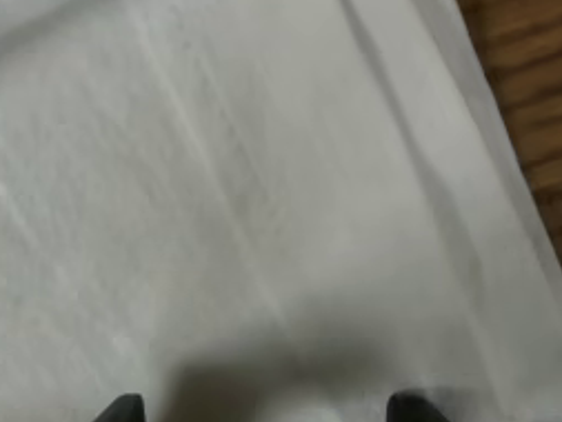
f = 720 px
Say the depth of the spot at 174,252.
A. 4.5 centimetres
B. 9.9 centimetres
B.
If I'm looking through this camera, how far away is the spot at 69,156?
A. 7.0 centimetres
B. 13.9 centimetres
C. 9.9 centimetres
C.
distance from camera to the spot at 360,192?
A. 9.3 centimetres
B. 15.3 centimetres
A.
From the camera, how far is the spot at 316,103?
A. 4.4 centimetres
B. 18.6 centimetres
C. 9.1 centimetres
C.
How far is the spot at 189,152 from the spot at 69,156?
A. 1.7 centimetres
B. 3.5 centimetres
A.
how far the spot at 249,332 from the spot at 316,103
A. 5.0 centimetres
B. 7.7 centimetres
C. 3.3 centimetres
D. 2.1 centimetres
C.
